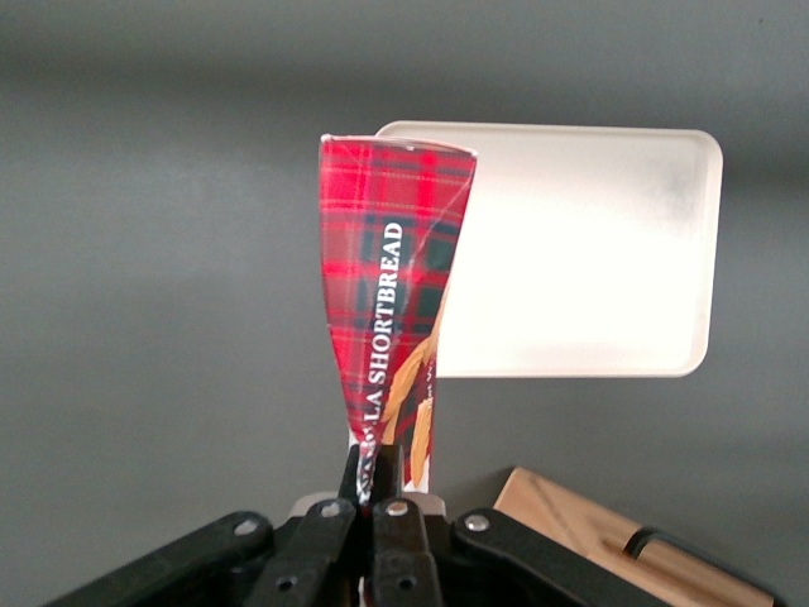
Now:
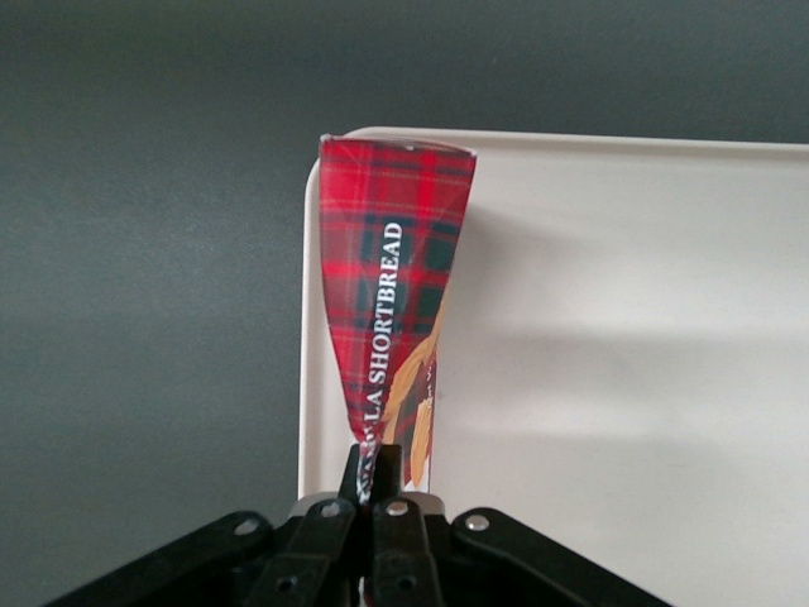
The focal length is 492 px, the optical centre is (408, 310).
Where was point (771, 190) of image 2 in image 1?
[582, 150]
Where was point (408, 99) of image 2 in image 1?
[412, 108]
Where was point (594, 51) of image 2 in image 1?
[499, 84]
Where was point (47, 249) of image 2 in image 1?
[237, 183]
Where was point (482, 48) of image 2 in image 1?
[447, 83]
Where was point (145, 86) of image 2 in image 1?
[285, 102]
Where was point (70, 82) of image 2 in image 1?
[247, 101]
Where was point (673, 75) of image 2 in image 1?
[536, 96]
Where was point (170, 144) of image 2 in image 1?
[297, 131]
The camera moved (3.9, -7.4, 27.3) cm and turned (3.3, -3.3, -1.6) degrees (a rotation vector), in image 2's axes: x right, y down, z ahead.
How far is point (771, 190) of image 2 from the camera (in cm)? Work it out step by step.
Match in image 1: (582, 150)
Lens distortion: small
Without the rotation = (582, 150) rotated by (-3.3, 3.3, 1.6) degrees = (615, 183)
Disparity in x = 615 - 771 = -156 px
Pixels from centre = 615 - 408 = 207 px
Depth = (focal length * move right - pixels from centre * move ahead) / disparity = (492 * 3.9 - 207 * 27.3) / (-156) = (1918.8 - 5651.1) / (-156) = -3732.3 / (-156) = 23.9 cm
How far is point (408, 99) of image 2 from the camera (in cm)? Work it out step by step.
Match in image 1: (412, 108)
Lens distortion: small
Without the rotation = (412, 108) rotated by (-3.3, 3.3, 1.6) degrees = (445, 141)
Disparity in y = 141 - 99 = 42 px
Pixels from centre = 141 - 310 = -169 px
Depth = (focal length * move down - pixels from centre * move ahead) / disparity = (492 * (-7.4) - (-169) * 27.3) / 42 = (-3640.8 - (-4613.7)) / 42 = 972.9 / 42 = 23.2 cm
